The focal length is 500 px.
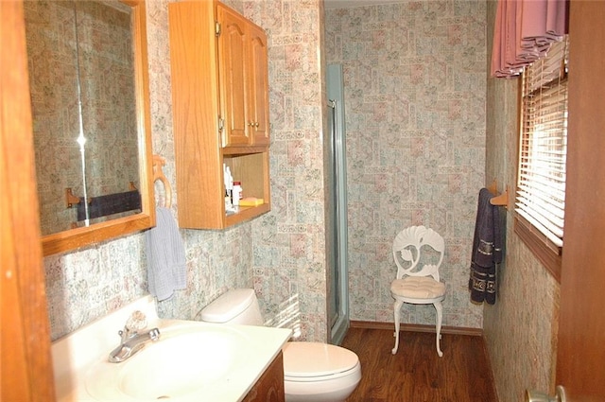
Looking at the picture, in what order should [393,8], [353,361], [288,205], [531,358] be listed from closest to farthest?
1. [531,358]
2. [353,361]
3. [288,205]
4. [393,8]

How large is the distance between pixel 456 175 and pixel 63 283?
308 cm

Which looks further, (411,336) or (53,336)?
(411,336)

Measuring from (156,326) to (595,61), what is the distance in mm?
1733

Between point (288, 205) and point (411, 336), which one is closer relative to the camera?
point (288, 205)

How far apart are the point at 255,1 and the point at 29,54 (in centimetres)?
173

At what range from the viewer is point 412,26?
389 cm

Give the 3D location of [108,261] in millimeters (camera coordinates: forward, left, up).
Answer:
(1730, 672, -209)

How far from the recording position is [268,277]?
2.94 m

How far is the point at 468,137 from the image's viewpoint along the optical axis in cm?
385

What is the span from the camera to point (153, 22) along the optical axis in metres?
2.00

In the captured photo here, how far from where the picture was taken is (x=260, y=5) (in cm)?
280

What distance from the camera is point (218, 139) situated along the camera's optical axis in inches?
81.4

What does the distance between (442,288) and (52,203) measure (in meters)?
2.94

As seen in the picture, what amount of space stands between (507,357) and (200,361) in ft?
5.38

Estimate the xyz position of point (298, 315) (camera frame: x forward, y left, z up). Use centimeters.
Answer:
(293, 2, -67)

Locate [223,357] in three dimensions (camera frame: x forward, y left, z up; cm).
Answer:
(178, 28, -56)

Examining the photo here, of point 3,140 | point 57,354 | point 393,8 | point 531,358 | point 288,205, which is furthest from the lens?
point 393,8

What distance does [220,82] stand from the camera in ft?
6.81

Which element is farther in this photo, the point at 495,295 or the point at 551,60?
the point at 495,295

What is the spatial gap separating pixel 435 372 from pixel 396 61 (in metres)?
2.32

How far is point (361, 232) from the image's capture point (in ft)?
13.6

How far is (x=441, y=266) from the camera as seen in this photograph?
13.1 ft
